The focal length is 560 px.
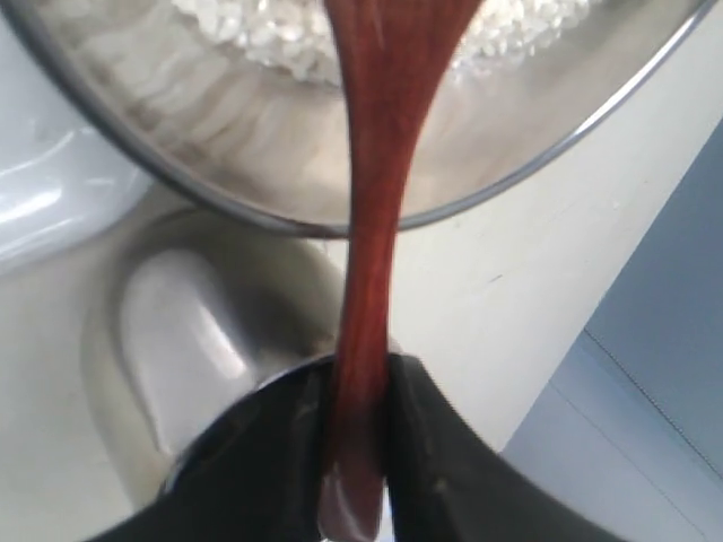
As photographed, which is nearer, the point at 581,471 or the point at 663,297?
the point at 663,297

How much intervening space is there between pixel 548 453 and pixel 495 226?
85.4cm

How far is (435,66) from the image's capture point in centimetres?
8.7

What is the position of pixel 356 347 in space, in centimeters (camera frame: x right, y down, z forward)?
(-0.1, 1.8, 10.1)

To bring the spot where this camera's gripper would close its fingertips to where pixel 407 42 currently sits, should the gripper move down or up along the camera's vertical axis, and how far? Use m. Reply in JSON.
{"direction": "up", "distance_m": 0.063}

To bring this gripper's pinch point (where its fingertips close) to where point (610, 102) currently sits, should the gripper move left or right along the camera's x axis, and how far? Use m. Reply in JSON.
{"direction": "right", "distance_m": 0.053}

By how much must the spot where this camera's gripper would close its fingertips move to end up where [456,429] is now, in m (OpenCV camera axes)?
(0.015, -0.004, -0.034)

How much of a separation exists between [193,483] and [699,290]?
0.79 meters

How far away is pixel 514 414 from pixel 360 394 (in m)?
0.57

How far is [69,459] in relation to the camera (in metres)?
0.21

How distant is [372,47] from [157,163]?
38mm

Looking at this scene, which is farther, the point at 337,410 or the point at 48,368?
the point at 48,368

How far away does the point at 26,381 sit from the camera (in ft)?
0.56

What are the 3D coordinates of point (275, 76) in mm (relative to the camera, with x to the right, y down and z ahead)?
(-16, -33, 106)

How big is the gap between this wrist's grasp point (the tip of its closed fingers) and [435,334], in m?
0.22

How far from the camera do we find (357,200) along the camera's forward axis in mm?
94

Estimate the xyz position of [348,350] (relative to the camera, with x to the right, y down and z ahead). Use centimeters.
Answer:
(-0.2, 1.9, 10.2)

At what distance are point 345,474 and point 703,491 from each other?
0.92 meters

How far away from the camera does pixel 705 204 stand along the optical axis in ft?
2.19

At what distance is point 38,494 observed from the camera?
8.41 inches

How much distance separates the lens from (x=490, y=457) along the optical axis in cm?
7.9

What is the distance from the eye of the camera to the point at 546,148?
11.7 cm

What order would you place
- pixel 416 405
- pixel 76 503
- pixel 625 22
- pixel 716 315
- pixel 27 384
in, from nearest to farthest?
pixel 416 405 → pixel 625 22 → pixel 27 384 → pixel 76 503 → pixel 716 315

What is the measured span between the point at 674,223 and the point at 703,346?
0.563 feet

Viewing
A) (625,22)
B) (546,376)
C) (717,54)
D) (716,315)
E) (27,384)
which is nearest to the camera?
(625,22)

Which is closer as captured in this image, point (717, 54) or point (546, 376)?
point (717, 54)

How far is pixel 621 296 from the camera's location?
2.734ft
